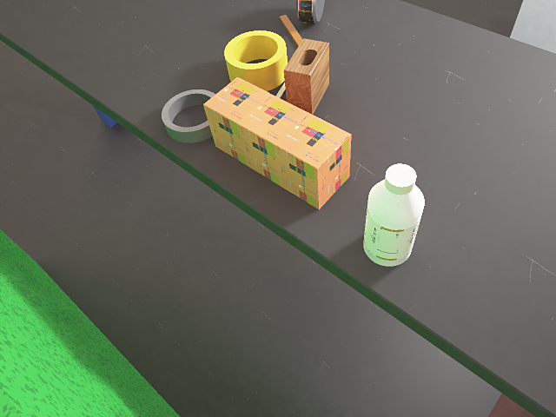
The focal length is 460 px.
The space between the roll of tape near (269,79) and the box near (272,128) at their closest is 2.5 inches.
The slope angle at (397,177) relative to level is 0°.
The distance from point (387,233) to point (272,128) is 8.0 inches.
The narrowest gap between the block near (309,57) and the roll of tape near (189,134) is 4.0 inches.
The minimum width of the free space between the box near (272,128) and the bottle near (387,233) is 2.8 inches.
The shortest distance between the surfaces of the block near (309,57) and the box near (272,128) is 2.1 inches.
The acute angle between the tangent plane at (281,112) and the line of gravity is 90°.
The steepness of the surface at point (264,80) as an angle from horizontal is 90°.
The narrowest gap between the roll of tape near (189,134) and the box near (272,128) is 0.8 inches.
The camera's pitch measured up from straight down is 36°.
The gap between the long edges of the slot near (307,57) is 0.8 inches.
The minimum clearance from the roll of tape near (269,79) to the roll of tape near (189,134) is 1.9 inches.
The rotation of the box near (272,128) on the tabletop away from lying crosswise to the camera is 40°.
